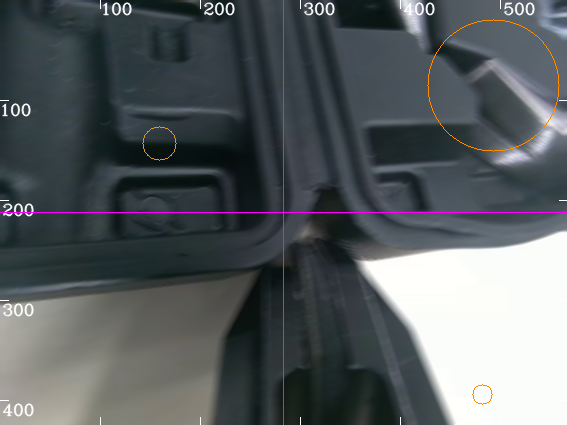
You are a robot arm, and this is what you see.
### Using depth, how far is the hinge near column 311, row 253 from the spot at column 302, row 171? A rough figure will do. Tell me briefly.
Around 2 centimeters, point to point.

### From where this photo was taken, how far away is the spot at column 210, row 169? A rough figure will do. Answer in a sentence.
It's about 9 centimeters away.

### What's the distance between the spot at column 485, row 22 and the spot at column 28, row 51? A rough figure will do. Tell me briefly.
Around 13 centimeters, point to point.

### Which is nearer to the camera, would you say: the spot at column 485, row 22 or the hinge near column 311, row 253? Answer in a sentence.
The hinge near column 311, row 253 is nearer the lens.

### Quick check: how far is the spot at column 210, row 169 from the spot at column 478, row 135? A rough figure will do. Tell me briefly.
About 8 centimeters.

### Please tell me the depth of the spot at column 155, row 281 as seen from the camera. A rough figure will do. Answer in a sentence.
I'd say 6 centimeters.

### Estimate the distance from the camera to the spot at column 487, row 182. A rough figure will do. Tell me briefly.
11 centimeters.

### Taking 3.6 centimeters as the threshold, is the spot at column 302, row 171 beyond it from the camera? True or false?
true

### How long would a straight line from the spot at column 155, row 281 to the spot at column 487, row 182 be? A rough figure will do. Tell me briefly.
About 10 centimeters apart.

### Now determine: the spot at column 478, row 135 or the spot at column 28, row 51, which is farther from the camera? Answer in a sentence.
The more distant is the spot at column 478, row 135.

